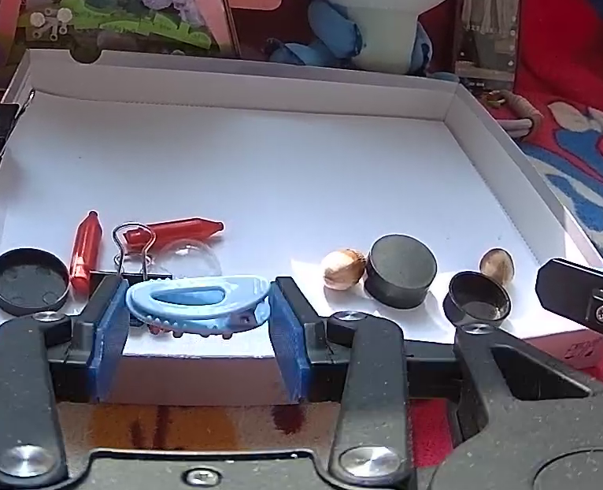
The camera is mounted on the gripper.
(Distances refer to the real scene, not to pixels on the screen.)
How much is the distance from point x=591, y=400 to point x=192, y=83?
0.331 meters
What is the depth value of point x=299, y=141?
0.363 meters
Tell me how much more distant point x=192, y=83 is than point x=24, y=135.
0.061 meters
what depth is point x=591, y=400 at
0.076 meters
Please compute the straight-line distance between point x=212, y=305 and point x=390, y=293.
0.140 meters
